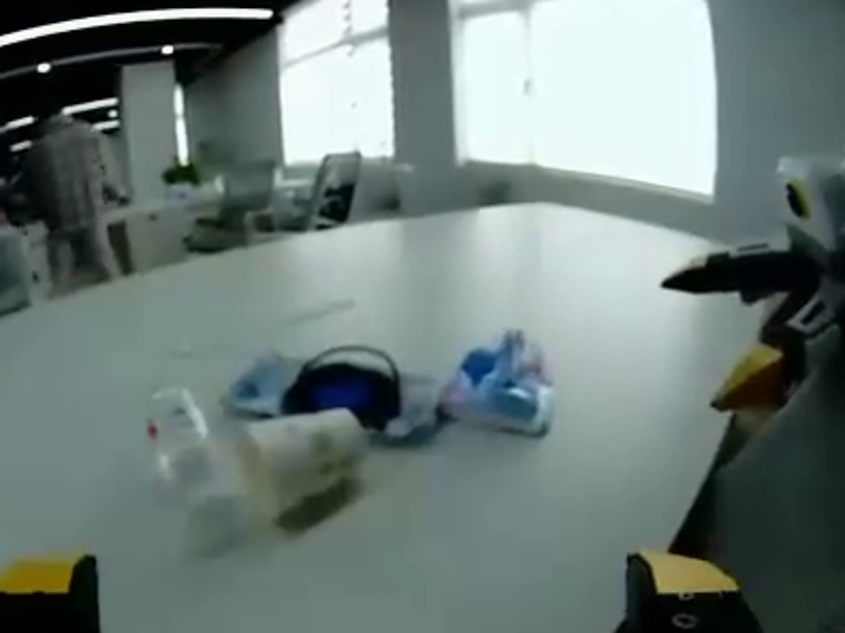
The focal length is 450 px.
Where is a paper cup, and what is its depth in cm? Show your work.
Location: (297, 457)
Opposite edges: (246, 473), (364, 451)
Size in the image = sqrt((364 - 246)^2 + (473 - 451)^2) = 120 px
Physical size ≈ 8.8 cm
Distance from the camera = focal length * physical size / size in the image = 450 * 8.8 / 120 = 33.0 cm
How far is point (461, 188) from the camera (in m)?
2.92
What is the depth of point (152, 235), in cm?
287.0
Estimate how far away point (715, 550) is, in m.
0.23
